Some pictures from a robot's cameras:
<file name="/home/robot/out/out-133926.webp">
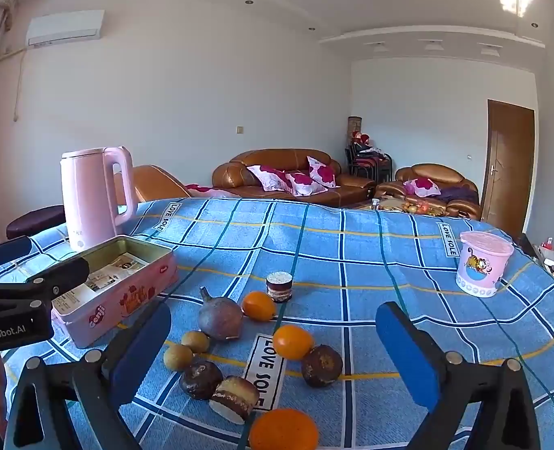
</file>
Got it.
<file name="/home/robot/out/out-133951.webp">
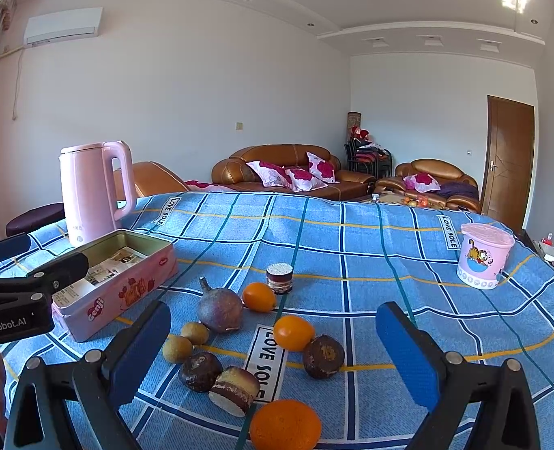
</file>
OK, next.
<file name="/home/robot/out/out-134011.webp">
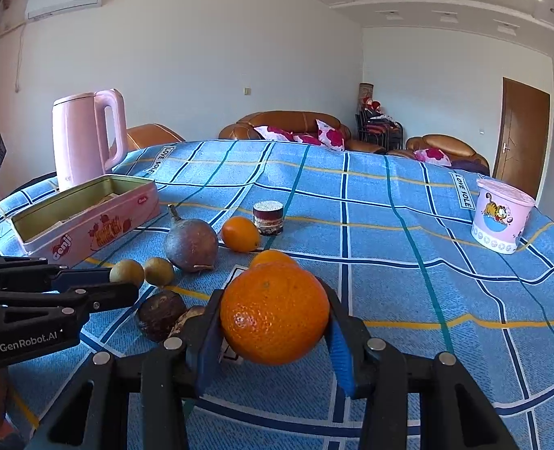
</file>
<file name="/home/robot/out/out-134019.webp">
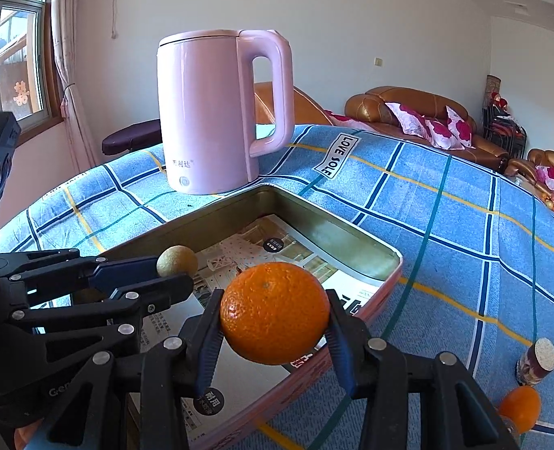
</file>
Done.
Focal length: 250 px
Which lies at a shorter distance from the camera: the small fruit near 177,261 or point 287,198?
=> The small fruit near 177,261.
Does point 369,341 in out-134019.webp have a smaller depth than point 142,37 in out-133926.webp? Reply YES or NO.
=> YES.
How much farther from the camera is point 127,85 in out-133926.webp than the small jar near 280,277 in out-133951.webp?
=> 1.50 m.
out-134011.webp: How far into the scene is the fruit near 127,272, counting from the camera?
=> Approx. 0.15 m.
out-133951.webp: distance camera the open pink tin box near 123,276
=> Approx. 0.25 m.
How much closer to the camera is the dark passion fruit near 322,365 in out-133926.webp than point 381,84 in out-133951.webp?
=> 3.53 m.
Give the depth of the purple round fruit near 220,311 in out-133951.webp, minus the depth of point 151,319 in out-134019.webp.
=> 0.06 m.
